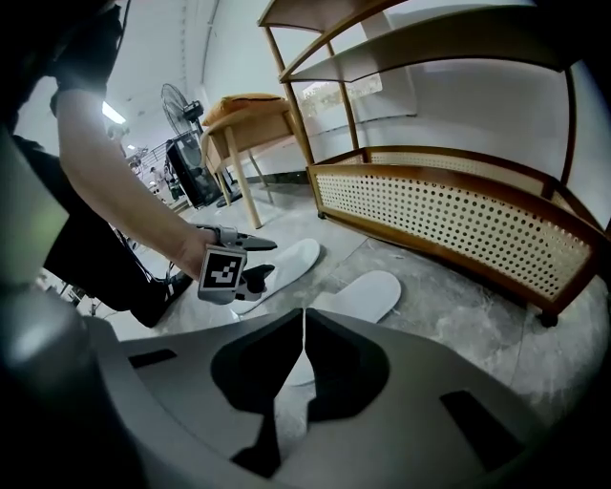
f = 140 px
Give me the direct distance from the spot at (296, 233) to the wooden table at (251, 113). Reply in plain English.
The distance is about 487mm.

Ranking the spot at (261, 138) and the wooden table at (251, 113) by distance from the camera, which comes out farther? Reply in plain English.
It would be the spot at (261, 138).

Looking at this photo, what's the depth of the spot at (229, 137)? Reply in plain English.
I'd estimate 455mm.

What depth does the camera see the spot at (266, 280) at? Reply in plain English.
The depth is 358mm.

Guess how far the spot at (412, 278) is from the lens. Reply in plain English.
Depth: 243mm.

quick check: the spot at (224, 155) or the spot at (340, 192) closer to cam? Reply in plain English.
The spot at (340, 192) is in front.

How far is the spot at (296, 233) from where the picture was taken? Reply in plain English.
Close to 493mm.

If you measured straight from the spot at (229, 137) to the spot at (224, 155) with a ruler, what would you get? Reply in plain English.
75mm or so.

